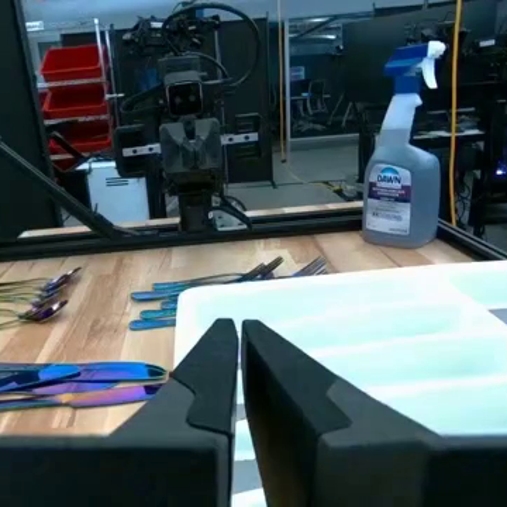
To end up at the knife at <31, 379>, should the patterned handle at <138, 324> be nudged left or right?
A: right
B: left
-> B
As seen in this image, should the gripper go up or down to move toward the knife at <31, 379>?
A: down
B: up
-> A
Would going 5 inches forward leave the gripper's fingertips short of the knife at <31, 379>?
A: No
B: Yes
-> B
